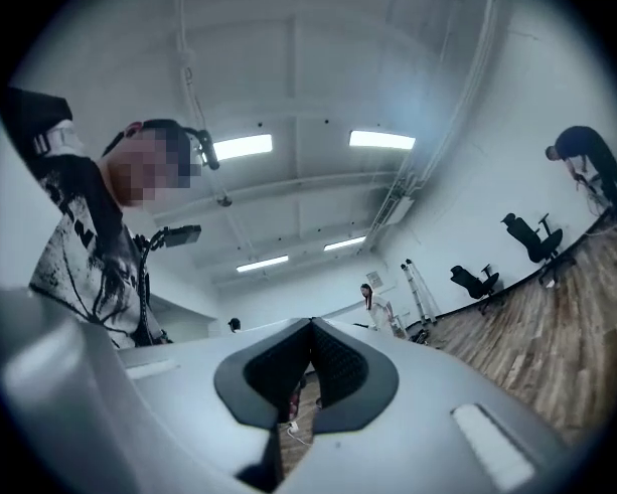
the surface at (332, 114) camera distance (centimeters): 192.3
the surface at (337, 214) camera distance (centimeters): 368.2
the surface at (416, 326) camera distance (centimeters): 345.0
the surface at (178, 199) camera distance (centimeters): 209.8
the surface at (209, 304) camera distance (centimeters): 345.3
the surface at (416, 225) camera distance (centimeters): 343.3
